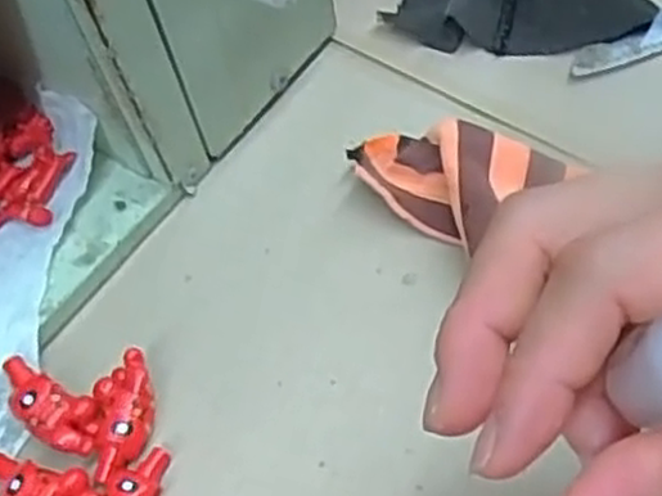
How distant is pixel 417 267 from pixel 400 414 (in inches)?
2.27

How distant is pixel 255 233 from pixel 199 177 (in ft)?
0.109

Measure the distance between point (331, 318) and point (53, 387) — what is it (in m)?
0.096

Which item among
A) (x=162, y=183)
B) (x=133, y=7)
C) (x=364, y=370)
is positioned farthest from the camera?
(x=162, y=183)

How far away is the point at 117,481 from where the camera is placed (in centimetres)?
31.0

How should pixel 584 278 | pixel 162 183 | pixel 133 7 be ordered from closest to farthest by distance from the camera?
1. pixel 584 278
2. pixel 133 7
3. pixel 162 183

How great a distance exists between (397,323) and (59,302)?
0.120 metres

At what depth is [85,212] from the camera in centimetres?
36.2

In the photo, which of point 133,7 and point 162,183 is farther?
point 162,183

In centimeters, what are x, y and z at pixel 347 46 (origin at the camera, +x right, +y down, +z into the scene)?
(0.7, -8.7, 40.8)

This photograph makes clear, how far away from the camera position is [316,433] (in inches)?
12.62

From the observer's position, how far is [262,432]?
12.71 inches

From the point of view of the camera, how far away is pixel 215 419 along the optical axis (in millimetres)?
328

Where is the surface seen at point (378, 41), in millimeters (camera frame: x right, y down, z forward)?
(21, -90, 408)

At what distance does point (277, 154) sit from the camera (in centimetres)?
38.3

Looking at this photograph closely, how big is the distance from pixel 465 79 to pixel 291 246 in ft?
0.346

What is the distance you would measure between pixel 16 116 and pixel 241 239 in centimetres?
9.8

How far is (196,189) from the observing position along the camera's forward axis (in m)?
0.378

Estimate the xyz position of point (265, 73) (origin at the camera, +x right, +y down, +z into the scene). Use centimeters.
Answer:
(-2.6, -7.0, 38.3)

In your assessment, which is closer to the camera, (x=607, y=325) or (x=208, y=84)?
(x=607, y=325)

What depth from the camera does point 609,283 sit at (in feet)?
0.553

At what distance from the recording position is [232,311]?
1.151 feet
